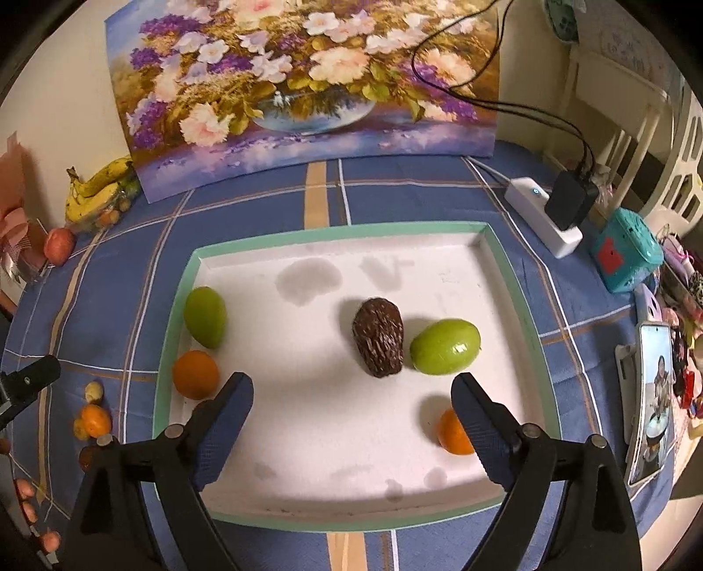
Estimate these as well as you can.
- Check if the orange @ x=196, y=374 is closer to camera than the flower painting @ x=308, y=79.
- Yep.
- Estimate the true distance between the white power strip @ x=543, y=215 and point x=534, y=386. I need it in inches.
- About 8.1 in, straight-line.
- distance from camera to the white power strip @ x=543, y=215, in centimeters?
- The white power strip @ x=543, y=215 sits about 24.8 cm away.
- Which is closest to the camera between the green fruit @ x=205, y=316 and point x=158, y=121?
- That would be the green fruit @ x=205, y=316.
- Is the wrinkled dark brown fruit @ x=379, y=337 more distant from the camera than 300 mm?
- Nope.
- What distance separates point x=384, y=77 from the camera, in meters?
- Its depth is about 0.267 m.
